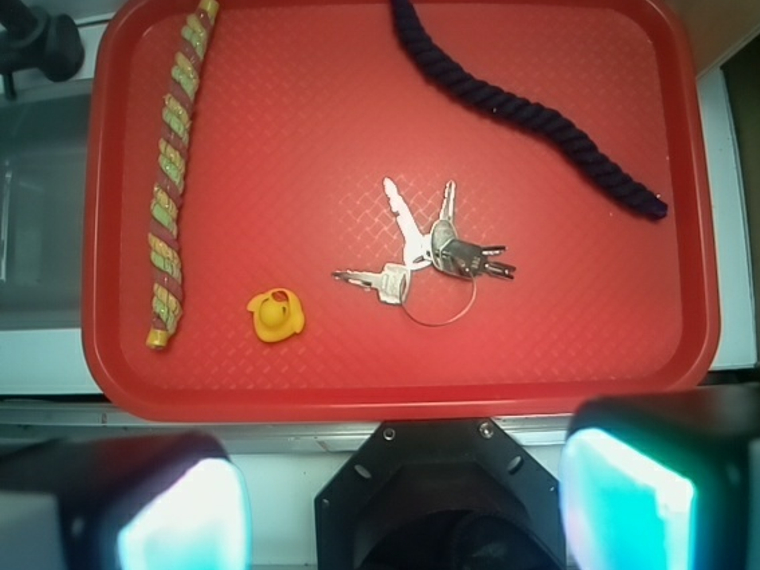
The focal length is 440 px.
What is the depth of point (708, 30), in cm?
27.7
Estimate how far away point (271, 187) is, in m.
0.290
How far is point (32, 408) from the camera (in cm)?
28.9
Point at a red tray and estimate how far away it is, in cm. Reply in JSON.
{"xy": [314, 105], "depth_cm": 29.3}
